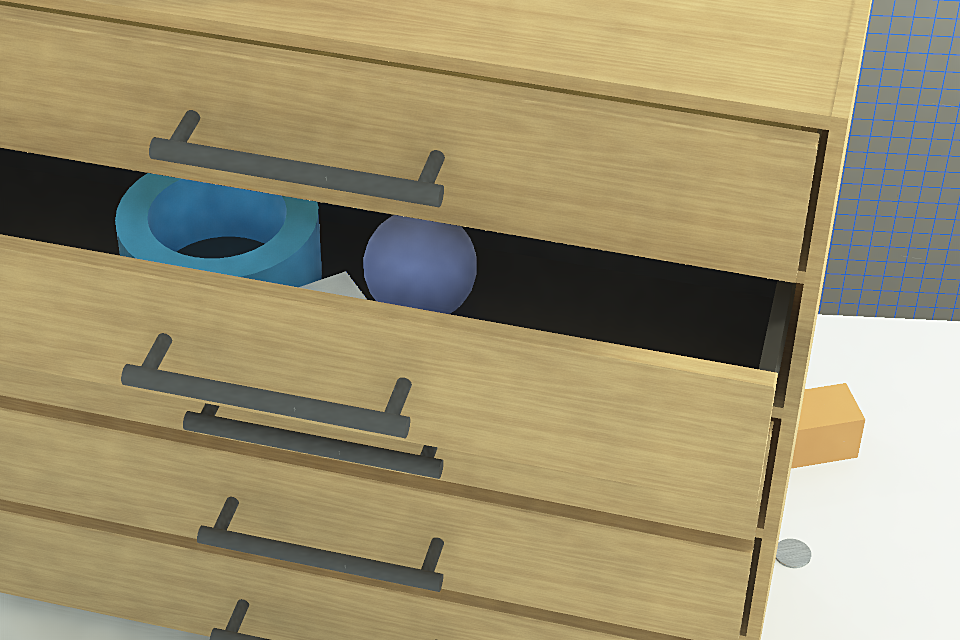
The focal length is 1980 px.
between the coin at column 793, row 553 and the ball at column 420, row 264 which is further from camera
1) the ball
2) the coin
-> 2)
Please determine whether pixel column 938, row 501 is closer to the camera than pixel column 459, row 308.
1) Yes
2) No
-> 2)
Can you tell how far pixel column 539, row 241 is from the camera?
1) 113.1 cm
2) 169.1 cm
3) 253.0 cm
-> 1)
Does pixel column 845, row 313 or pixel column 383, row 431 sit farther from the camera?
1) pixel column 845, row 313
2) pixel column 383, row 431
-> 1)
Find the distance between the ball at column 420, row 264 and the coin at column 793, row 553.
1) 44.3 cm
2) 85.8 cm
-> 1)
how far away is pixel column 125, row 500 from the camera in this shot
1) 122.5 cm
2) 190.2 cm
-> 1)
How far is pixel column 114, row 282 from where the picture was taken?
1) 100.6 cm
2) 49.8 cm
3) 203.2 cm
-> 1)
